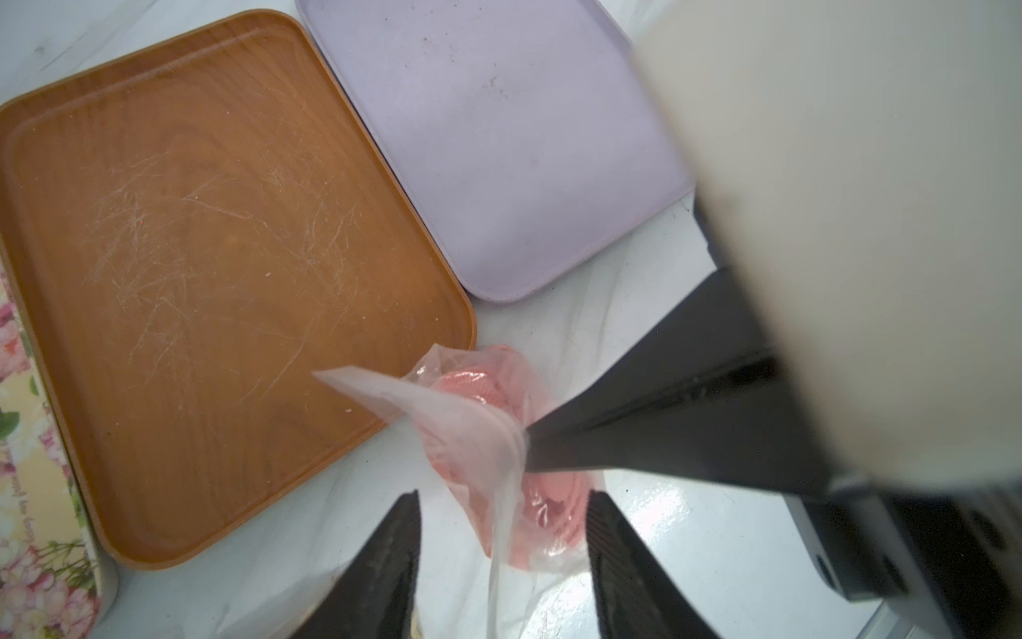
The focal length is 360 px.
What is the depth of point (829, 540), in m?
0.092
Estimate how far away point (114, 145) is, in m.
0.246
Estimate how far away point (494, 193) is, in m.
0.259
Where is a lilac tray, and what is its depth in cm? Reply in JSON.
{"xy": [498, 139], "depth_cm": 27.0}
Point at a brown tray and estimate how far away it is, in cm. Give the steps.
Position in the image: (221, 249)
Opposite edges: (143, 49), (307, 479)
Span in pixels = √((307 − 143)² + (479 − 49)²) = 460 px
Real span ≈ 30.7 cm
Depth = focal length × real span ÷ span in pixels = 360 × 30.7 ÷ 460 = 24.0 cm
